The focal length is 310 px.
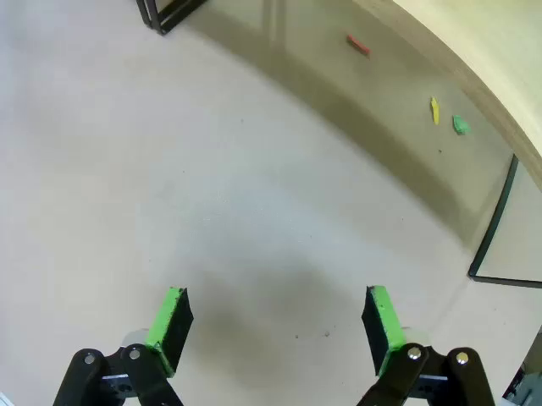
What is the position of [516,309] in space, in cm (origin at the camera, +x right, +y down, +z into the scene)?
(30.2, 12.5, 27.5)

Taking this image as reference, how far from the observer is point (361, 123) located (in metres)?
0.266

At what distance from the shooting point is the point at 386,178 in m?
0.264

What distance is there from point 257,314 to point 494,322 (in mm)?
276

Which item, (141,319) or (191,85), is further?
(191,85)

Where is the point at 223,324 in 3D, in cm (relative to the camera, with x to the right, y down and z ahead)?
(-3.9, 9.4, 23.4)

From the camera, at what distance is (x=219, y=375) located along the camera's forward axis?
229 millimetres

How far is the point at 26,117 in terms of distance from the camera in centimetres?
22.3

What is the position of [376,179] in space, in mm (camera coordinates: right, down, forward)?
(94, -26, 262)

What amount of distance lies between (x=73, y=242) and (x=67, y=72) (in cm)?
16.7

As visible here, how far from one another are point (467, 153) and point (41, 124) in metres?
0.438

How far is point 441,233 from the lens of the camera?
26.7 cm

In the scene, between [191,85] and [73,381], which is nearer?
[73,381]

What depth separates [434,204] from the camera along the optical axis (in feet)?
0.883

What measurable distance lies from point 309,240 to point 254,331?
88mm

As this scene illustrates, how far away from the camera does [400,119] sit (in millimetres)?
272

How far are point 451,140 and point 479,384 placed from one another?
0.281 metres

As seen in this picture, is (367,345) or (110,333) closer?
(110,333)

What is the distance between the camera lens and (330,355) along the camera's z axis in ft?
0.795

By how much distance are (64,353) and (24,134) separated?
0.211m

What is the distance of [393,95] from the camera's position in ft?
0.901
